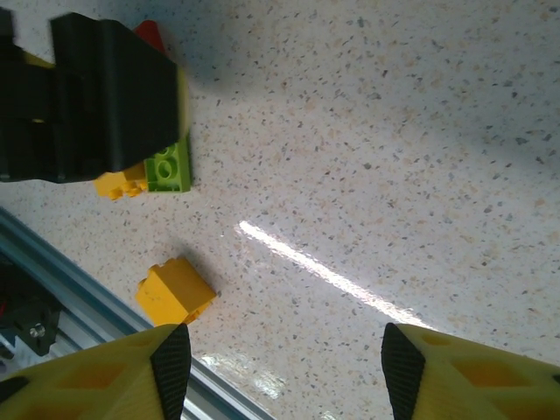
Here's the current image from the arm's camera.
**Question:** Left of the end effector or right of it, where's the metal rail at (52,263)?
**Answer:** Relative to my fingers, the metal rail at (52,263) is on my left.

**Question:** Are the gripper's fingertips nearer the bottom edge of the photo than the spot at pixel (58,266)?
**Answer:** Yes.

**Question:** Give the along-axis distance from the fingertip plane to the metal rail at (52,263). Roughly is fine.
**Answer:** Moving straight along its axis, the tool tip reaches the level of the metal rail at (52,263) after 21 centimeters.

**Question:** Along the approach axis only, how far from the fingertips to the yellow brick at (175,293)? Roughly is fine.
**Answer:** Moving straight along its axis, the tool tip reaches the level of the yellow brick at (175,293) after 11 centimeters.

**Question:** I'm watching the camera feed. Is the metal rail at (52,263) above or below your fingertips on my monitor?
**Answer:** The metal rail at (52,263) appears above the fingertips in the frame.

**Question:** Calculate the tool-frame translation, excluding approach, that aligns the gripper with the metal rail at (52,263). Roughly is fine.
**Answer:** To center the metal rail at (52,263) on the tool axis, the gripper moves 23 centimeters to the left and 12 centimeters down.

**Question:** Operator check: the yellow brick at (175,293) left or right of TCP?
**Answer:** The side of the gripper that the yellow brick at (175,293) is on is the left.

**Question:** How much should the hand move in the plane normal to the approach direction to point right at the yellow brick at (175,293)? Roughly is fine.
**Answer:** The in-plane displacement from the gripper axis to the yellow brick at (175,293) amounts to 7 centimeters to the left and 7 centimeters down.

